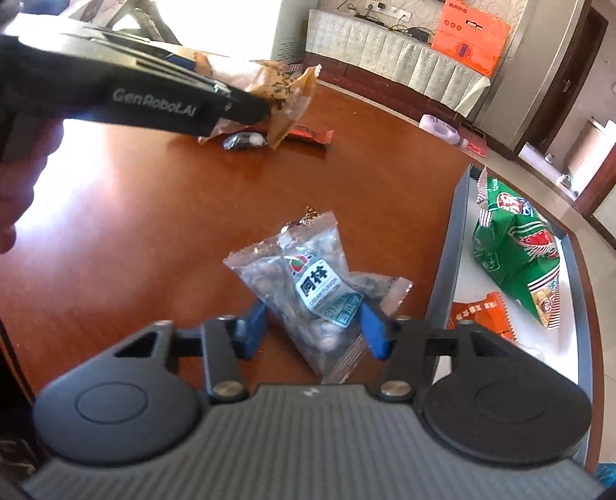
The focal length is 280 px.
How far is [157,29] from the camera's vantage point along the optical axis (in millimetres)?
926

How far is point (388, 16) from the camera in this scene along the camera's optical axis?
155.2 centimetres

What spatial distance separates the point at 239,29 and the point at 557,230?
2.022m

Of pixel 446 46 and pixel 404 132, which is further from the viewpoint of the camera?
pixel 446 46

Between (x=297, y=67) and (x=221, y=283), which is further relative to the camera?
(x=297, y=67)

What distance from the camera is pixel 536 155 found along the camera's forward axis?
222.7 cm

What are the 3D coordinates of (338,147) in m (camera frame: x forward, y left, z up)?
(0.315, -0.028, 0.102)

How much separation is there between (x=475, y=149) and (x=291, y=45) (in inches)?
56.81

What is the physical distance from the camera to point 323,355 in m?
0.119

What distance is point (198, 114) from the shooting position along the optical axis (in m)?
0.092

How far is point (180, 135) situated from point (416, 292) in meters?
0.279

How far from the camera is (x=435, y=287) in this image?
0.201 meters

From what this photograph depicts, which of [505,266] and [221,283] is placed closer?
[221,283]

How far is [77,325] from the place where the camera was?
12.8 cm

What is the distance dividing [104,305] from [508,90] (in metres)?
2.262

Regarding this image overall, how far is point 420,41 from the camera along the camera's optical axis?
1457 millimetres

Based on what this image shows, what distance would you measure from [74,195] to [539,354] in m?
0.426

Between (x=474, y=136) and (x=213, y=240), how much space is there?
2.026 meters

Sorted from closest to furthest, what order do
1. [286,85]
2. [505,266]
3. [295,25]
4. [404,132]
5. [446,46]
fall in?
[286,85] → [505,266] → [404,132] → [446,46] → [295,25]

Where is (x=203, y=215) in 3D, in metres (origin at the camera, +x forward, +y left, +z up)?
(0.208, 0.085, 0.017)

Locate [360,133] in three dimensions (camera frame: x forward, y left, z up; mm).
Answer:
(353, -61, 135)

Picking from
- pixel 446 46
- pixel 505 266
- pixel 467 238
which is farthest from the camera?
pixel 446 46

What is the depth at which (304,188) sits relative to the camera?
0.255 meters
